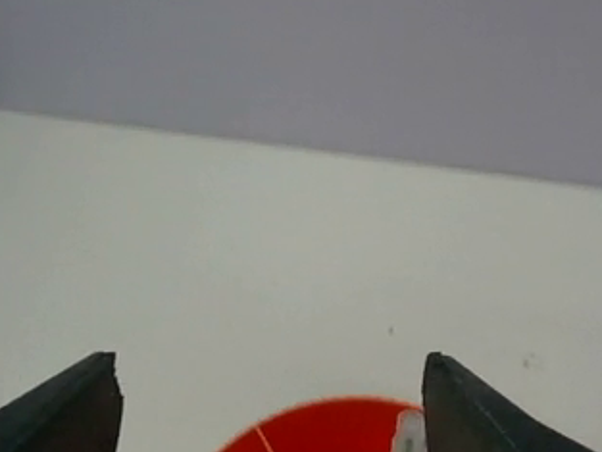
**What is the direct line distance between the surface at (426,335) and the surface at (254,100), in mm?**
238 millimeters

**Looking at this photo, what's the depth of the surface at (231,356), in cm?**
46.7 centimeters

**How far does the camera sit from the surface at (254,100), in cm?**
58.3 centimeters

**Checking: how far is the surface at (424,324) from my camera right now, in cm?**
45.1 centimeters

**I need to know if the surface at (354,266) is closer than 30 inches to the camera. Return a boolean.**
true

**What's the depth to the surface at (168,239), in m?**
0.561 meters

